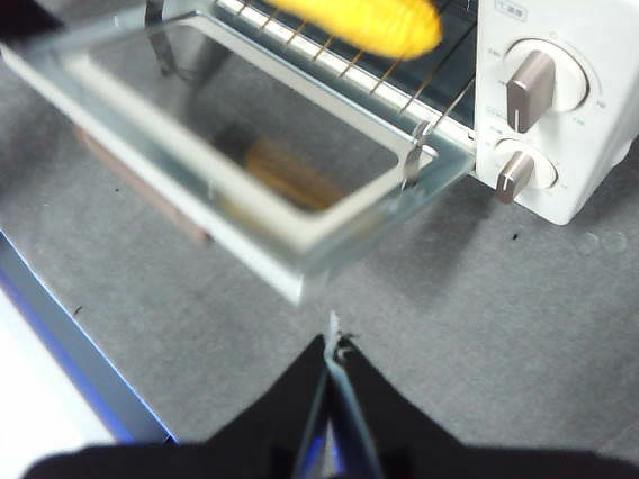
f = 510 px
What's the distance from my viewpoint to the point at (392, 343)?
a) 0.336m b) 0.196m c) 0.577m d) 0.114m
a) 0.336m
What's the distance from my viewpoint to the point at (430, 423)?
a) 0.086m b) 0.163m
a) 0.086m
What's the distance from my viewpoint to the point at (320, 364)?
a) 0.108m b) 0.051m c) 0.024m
a) 0.108m
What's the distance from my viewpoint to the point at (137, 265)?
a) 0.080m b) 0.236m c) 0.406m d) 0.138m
c) 0.406m
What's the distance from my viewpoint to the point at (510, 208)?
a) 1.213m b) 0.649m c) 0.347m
c) 0.347m
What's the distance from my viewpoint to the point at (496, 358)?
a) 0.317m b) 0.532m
a) 0.317m
